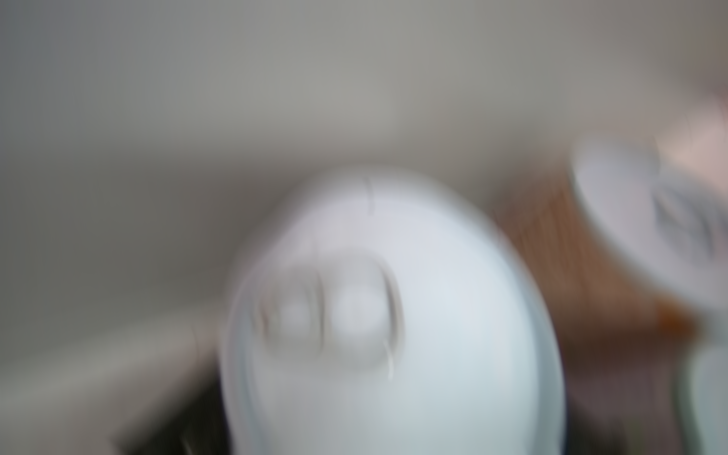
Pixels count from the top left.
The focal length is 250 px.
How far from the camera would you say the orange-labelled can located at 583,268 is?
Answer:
About 9.2 cm.
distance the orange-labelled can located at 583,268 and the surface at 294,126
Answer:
About 10.7 cm.
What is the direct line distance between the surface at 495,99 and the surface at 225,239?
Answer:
About 9.6 cm.
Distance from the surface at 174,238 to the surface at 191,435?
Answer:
About 5.0 cm.
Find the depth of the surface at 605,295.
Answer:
About 8.9 cm.
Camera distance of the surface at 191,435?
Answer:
About 6.9 cm.
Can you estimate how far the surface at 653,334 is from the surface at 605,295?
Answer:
About 1.7 cm.
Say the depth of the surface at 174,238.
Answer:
About 7.2 cm.
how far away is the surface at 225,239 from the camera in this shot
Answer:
About 8.1 cm.
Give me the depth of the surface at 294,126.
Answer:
About 6.1 cm.
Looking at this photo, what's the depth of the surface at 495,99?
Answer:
About 8.2 cm.
